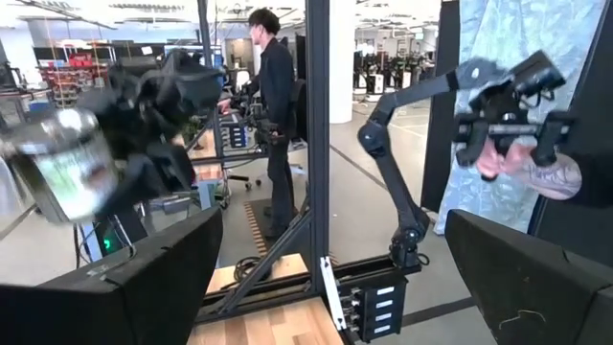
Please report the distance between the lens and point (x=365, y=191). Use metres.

Approximately 3.408 m

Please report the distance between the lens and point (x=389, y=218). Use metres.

Approximately 2.831 m

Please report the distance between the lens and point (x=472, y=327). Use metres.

Approximately 1.727 m

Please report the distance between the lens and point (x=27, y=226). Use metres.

Approximately 2.680 m

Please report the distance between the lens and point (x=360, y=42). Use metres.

Approximately 4.561 m

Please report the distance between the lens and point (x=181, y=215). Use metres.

Approximately 2.588 m

